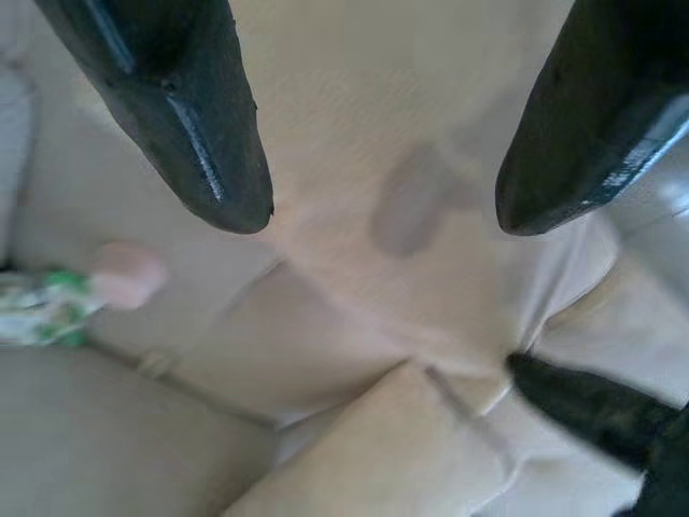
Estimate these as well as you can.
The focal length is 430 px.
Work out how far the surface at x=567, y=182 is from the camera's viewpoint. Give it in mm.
approximately 76 millimeters

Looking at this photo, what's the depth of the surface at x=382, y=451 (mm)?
approximately 579 millimeters

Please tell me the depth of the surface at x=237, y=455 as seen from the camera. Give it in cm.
approximately 81.1 centimeters

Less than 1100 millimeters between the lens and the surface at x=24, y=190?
yep

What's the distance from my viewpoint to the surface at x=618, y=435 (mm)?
approximately 170 millimeters

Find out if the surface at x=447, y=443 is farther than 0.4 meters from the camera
yep

